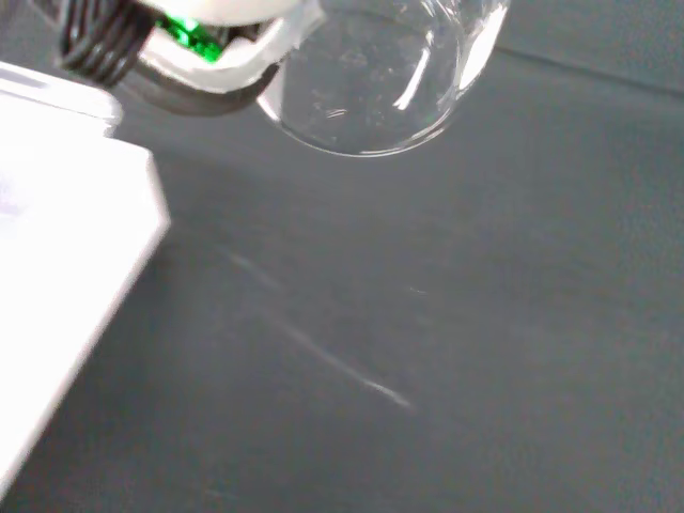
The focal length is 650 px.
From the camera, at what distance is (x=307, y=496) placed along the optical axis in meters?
0.253

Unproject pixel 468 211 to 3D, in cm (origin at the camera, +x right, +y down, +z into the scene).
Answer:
(6.5, -2.5, 34.4)

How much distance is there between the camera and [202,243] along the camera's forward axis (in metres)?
0.316

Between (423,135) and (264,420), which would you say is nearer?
(264,420)

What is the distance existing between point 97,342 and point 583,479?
0.210 m

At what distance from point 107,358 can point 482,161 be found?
220 mm

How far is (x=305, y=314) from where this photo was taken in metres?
0.299

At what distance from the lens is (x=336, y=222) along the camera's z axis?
33.1 centimetres

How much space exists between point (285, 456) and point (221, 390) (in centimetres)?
3.9

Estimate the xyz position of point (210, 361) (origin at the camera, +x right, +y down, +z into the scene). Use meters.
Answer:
(-0.058, 0.045, 0.281)

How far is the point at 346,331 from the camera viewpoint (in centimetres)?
29.6

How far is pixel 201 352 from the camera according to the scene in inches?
11.15

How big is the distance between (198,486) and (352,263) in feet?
0.405

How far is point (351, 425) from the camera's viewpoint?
0.271 meters

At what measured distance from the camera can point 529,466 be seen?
0.268m

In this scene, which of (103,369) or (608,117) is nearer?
(103,369)

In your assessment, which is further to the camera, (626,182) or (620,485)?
(626,182)

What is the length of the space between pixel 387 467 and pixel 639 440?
0.109 m

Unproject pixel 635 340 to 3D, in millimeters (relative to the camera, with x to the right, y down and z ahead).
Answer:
(135, 39, 307)

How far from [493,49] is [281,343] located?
25.2cm

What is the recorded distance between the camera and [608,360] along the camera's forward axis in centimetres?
30.0
